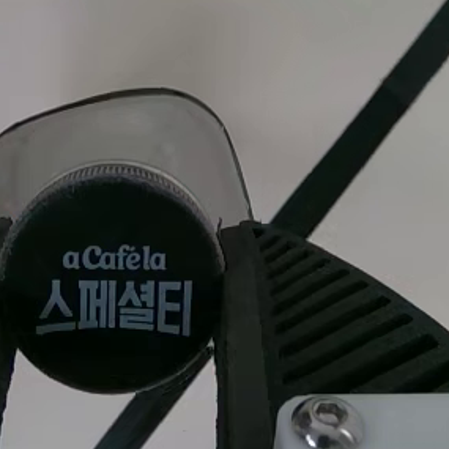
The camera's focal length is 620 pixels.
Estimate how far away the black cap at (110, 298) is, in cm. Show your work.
Physical size ≈ 3.9 cm
Edges: (110, 164), (110, 391)
Size in the image = 391 − 164 = 227 px
Depth = focal length × physical size ÷ size in the image = 620 × 3.9 ÷ 227 = 10.7 cm
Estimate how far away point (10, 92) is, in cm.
28.9
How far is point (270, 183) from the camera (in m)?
0.298
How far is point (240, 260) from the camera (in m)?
0.105
